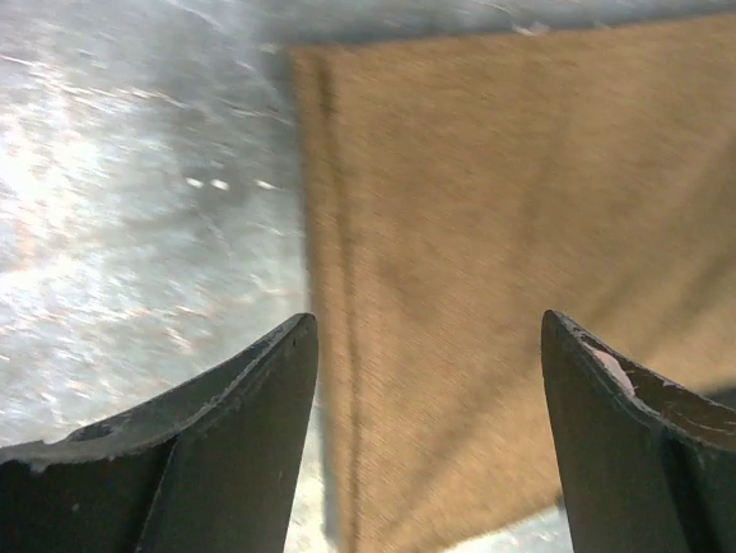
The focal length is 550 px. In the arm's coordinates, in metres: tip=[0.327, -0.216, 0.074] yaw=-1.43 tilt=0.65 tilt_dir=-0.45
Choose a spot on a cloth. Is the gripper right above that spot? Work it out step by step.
Cloth: pixel (550, 172)
Spot straight below the gripper: (368, 260)
Gap right in the picture ≈ 0.072 m
Gap up in the picture ≈ 0.026 m
Picture right, in the arm's axes = (cos(yaw), sin(yaw)) = (cos(-1.43), sin(-1.43)) = (0.140, -0.990)
Picture up, in the arm's axes = (-sin(yaw), cos(yaw)) = (0.990, 0.140)
Move = gap right × picture right + gap up × picture up = 0.072 × (0.140, -0.990) + 0.026 × (0.990, 0.140) = (0.036, -0.068) m
Goal = tip + move = (0.327, -0.216) + (0.036, -0.068) = (0.363, -0.284) m
Length of the move = √(0.036² + (-0.068)²) = 0.077 m
Lined up (within 0.02 m)? 0.077 ≥ 0.02, so no
